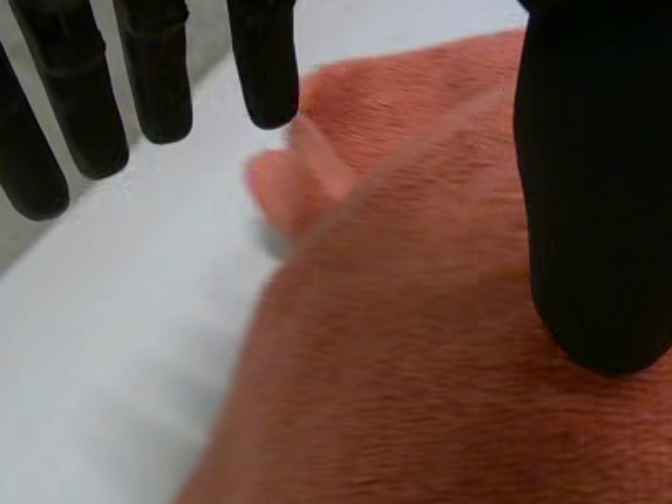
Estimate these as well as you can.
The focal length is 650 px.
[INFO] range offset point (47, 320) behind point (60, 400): 0.080m
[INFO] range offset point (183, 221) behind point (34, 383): 0.058m
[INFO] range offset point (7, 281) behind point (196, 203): 0.083m
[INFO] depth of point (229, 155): 0.431m
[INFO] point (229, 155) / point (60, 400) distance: 0.197m
